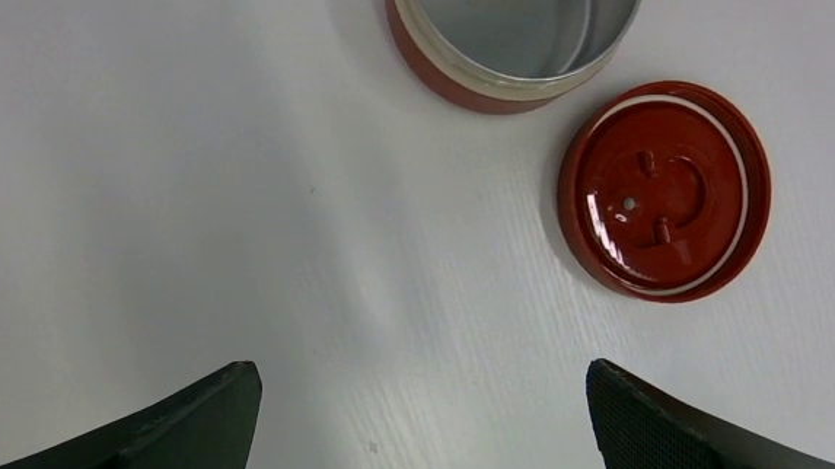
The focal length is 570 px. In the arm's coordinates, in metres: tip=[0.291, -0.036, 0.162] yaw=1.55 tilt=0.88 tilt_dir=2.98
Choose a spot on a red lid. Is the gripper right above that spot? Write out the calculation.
Red lid: at (663, 178)
Going straight down, the gripper lands at: (377, 339)
Error right in the picture ≈ 0.156 m
Error up in the picture ≈ 0.085 m
Picture right, in the arm's axes = (cos(yaw), sin(yaw)) = (cos(1.55), sin(1.55)) = (0.021, 1.000)
Picture up, in the arm's axes = (-sin(yaw), cos(yaw)) = (-1.000, 0.021)
Move = error right × picture right + error up × picture up = 0.156 × (0.021, 1.000) + 0.085 × (-1.000, 0.021) = (-0.082, 0.158) m
New position = tip + move = (0.291, -0.036) + (-0.082, 0.158) = (0.209, 0.122) m
Distance to move = √((-0.082)² + 0.158²) = 0.178 m
Lined up (within 0.02 m)? 0.178 ≥ 0.02, so no
